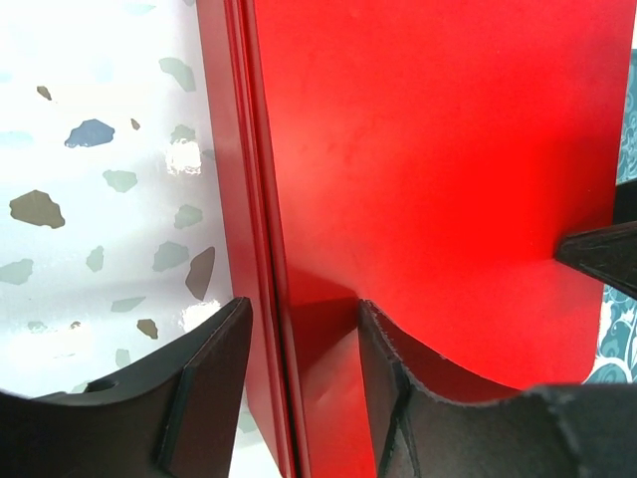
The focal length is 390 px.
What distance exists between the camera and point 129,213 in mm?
178

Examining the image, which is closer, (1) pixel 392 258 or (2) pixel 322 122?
(2) pixel 322 122

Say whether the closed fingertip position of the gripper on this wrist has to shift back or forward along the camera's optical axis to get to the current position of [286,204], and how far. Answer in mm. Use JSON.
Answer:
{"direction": "back", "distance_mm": 19}

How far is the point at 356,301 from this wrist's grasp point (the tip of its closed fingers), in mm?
20

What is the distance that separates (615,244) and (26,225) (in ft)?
0.869

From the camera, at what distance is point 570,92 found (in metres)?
0.186

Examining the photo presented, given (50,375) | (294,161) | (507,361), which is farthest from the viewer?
(507,361)

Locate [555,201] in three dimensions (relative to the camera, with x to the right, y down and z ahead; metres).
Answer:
(0.117, -0.020, 0.194)

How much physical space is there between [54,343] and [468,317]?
189 mm

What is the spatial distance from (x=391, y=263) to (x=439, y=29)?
0.302ft

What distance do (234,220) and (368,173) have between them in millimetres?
64

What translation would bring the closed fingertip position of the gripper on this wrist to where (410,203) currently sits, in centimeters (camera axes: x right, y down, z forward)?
(4.2, -4.0, 0.5)

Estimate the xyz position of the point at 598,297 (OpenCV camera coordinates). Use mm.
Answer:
(161, 33, 226)

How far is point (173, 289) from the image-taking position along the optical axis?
0.191 meters

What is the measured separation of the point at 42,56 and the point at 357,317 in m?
0.165

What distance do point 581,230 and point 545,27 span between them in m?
0.105

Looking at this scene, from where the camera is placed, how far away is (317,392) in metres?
0.146

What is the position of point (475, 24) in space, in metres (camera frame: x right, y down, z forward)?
(0.061, -0.088, 0.155)

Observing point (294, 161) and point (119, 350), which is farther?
point (119, 350)

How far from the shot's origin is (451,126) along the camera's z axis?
157mm

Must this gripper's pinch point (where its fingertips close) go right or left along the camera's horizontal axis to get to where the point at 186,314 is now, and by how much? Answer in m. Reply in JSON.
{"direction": "left", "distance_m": 0.062}

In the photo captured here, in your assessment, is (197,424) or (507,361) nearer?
(197,424)

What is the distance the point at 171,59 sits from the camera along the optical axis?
175 millimetres

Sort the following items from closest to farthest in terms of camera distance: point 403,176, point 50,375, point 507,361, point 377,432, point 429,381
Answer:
1. point 429,381
2. point 377,432
3. point 403,176
4. point 50,375
5. point 507,361

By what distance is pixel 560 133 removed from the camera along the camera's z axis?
18.8cm

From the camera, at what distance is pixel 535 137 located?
0.180m

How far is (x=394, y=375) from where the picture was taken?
79 millimetres
